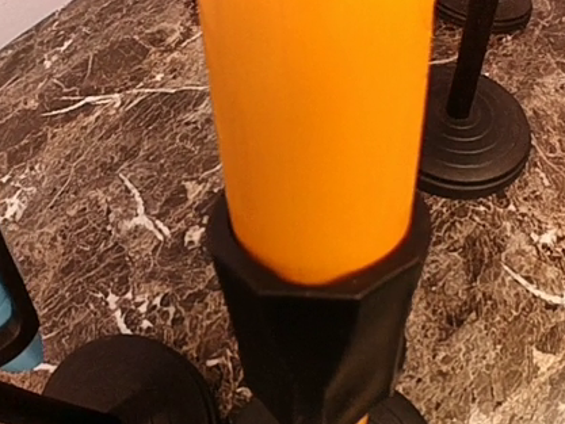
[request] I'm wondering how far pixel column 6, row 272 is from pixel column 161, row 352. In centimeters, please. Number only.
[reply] 15.0
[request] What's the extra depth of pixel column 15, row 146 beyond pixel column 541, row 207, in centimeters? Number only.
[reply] 8.8
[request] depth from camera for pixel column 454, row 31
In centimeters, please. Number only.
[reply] 36.5
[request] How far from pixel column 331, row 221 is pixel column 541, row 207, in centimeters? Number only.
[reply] 26.1
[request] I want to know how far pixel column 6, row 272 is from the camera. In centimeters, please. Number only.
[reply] 10.3
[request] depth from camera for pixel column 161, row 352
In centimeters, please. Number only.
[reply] 24.0
